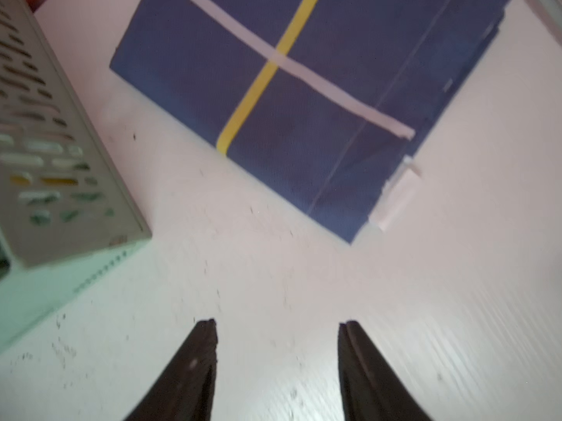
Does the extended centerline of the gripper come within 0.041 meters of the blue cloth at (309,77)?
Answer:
No.
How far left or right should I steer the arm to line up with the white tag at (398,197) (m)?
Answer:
right by 0.077
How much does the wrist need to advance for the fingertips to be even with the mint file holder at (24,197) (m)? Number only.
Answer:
0.057
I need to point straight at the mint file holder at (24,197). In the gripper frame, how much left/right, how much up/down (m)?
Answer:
left by 0.138, up by 0.023
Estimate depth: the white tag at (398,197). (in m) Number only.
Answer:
0.180
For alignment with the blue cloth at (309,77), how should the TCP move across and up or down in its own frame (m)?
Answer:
right by 0.015, up by 0.072
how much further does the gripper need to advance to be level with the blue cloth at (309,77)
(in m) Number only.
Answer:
0.131
